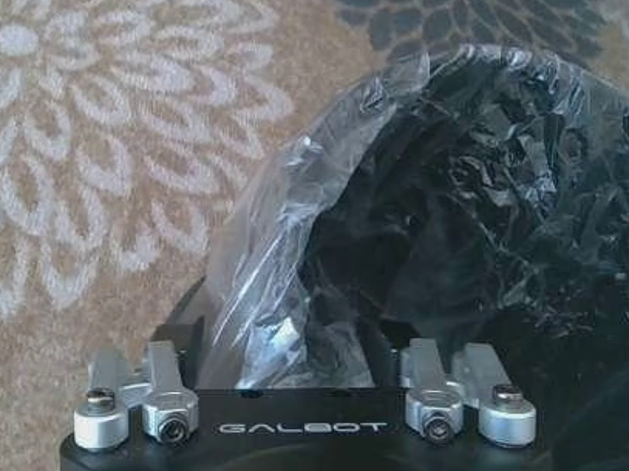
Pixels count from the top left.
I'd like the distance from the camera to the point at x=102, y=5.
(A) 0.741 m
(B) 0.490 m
B

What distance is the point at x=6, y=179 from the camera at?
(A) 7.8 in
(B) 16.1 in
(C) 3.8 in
B

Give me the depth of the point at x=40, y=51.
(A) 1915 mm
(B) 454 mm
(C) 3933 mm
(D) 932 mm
B

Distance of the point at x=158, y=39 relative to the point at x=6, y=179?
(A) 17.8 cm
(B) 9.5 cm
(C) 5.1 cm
A

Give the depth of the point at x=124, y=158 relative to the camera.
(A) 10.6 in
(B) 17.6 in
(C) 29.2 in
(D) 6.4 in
B

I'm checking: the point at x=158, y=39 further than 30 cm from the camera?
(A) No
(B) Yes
B

